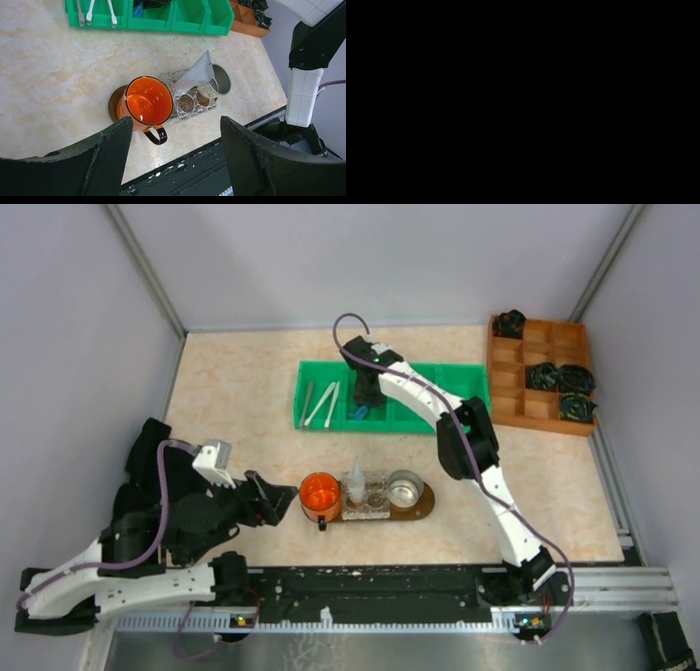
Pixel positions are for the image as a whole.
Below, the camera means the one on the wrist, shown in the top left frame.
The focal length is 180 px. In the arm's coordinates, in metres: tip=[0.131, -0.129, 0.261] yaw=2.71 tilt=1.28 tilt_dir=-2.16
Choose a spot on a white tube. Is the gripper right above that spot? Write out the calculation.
White tube: at (196, 73)
Spot straight below the gripper: (116, 147)
Error right in the image ≈ 0.084 m
Error up in the image ≈ 0.109 m
Image right, in the arm's axes = (cos(yaw), sin(yaw)) = (cos(2.71), sin(2.71)) = (-0.908, 0.418)
Image up, in the arm's axes = (-sin(yaw), cos(yaw)) = (-0.418, -0.908)
Move = error right * image right + error up * image up = 0.084 * (-0.908, 0.418) + 0.109 * (-0.418, -0.908) = (-0.122, -0.064) m
Goal = tip + move = (0.131, -0.129) + (-0.122, -0.064) = (0.009, -0.193) m
Length of the move = sqrt((-0.122)^2 + (-0.064)^2) = 0.138 m
Lined up (within 0.02 m)? 0.138 >= 0.02, so no
